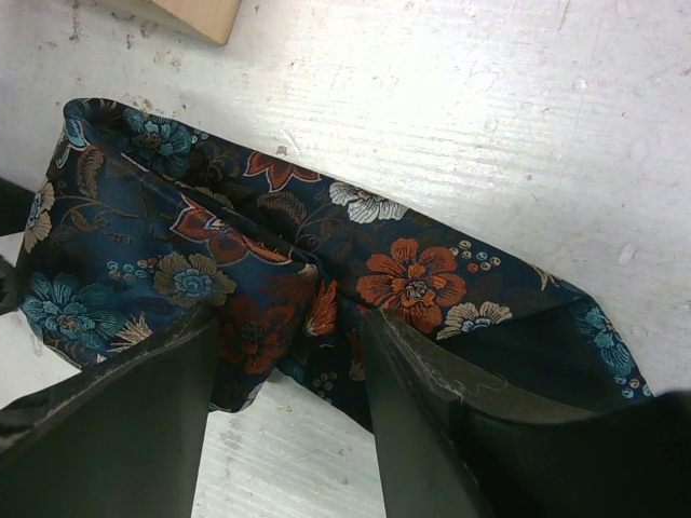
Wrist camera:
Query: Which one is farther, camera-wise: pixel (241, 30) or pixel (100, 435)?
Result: pixel (241, 30)
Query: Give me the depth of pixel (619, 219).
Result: 14 cm
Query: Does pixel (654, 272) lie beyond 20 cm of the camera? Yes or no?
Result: no
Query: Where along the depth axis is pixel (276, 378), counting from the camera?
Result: 18 cm
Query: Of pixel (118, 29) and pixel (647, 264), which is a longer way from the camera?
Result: pixel (118, 29)
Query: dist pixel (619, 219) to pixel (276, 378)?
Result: 12 cm
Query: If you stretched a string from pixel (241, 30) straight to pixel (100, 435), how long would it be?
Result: 15 cm
